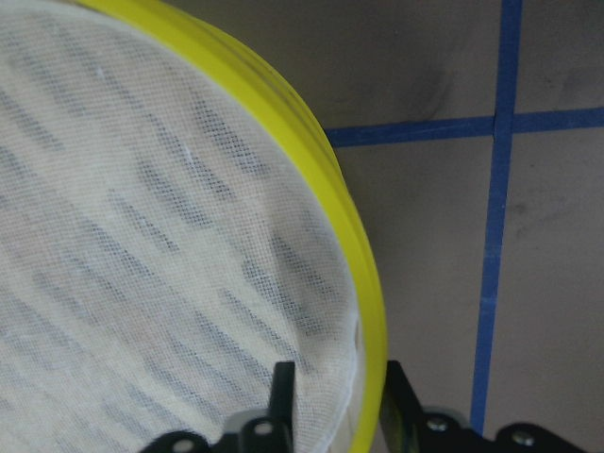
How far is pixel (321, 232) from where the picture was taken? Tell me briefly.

Pixel (321, 232) sits about 0.14 m away.

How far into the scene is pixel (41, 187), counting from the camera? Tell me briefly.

It's about 0.14 m away.

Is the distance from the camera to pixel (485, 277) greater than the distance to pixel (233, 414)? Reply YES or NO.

YES

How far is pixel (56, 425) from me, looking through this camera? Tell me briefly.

Estimated at 0.17 m.

